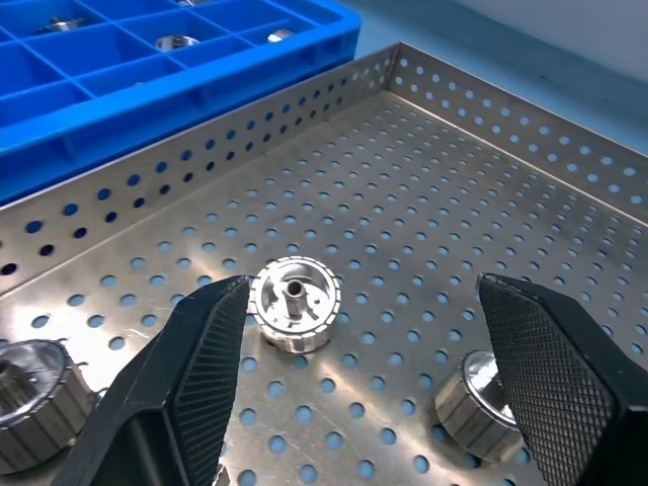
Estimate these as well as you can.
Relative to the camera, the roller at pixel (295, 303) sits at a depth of 0.175 m.
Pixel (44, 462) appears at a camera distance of 0.140 m.
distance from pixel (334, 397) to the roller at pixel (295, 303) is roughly 0.044 m
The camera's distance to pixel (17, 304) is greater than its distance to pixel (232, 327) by 0.093 m.
